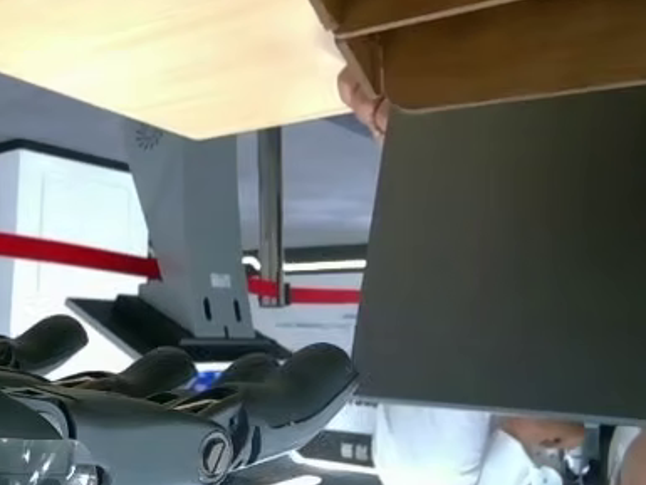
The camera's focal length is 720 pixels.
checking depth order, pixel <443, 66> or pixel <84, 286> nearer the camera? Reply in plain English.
pixel <443, 66>
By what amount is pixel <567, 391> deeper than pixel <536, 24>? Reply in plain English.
0.045 metres, approximately.
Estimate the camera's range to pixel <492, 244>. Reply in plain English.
0.302 metres from the camera.
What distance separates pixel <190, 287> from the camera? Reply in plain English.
It's about 1.453 metres away.
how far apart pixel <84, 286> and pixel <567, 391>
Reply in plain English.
3.249 metres
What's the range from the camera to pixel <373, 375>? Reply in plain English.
Pixel <373, 375> sits about 0.298 metres away.
